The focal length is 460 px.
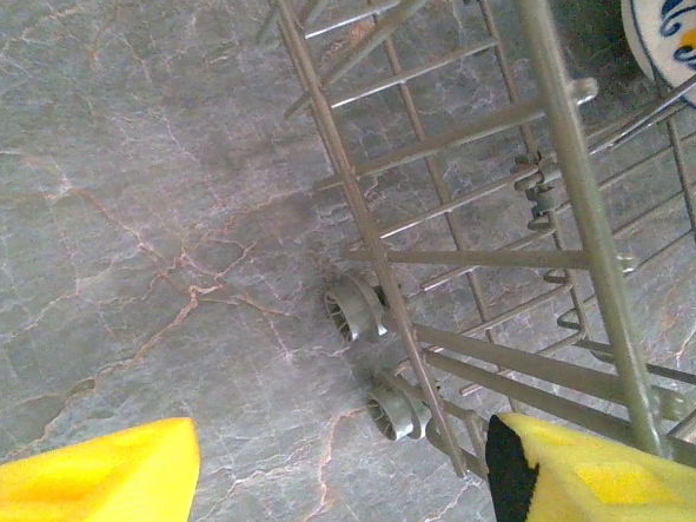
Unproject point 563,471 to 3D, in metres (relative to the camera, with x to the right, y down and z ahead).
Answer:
(0.031, 0.031, 0.068)

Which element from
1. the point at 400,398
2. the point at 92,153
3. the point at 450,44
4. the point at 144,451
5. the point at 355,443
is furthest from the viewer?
the point at 450,44

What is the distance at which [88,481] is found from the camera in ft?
0.232

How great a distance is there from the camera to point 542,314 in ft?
0.930

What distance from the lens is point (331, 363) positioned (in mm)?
229

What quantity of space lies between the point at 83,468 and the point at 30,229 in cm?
14.5

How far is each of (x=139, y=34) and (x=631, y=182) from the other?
30.7 centimetres

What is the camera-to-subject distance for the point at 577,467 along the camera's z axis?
0.228ft

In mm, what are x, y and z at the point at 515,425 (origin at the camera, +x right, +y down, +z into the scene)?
(30, 30, 83)

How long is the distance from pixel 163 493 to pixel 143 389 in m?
0.132

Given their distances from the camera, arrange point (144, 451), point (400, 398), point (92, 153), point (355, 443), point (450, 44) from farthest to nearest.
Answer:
1. point (450, 44)
2. point (355, 443)
3. point (400, 398)
4. point (92, 153)
5. point (144, 451)

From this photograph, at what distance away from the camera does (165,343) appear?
199 millimetres

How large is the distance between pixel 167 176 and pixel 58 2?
0.079 m

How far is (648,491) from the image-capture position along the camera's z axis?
0.223 ft

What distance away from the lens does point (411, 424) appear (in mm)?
212

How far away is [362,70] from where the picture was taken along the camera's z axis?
23.5cm

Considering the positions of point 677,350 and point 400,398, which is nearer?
point 400,398

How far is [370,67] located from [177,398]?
18.5 cm

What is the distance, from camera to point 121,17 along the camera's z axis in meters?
0.191

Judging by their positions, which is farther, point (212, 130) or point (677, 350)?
point (677, 350)

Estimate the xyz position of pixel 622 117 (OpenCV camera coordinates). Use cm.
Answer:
(17.3, -9.0, 29.5)

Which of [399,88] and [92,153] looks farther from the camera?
[399,88]

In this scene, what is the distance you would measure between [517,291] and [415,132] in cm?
11.2
